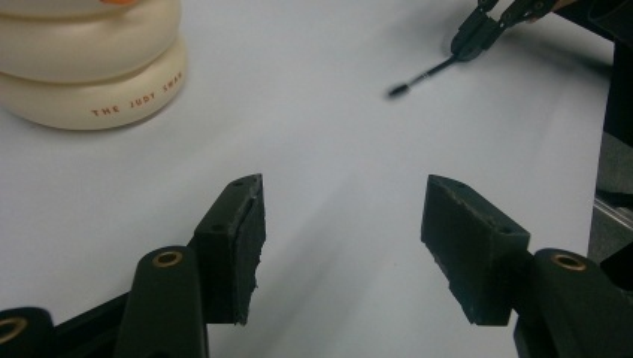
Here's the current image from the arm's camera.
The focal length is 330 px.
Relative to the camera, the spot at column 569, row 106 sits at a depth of 31.4 cm.
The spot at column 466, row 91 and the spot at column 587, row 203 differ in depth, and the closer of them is the spot at column 587, row 203.
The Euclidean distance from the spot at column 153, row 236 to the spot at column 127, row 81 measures 8.0 cm.
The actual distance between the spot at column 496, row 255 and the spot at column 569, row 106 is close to 33.2 cm.
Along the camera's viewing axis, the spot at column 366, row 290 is 16.7 cm out.
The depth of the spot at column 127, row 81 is 16.4 cm.
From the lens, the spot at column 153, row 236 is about 15.7 cm away.
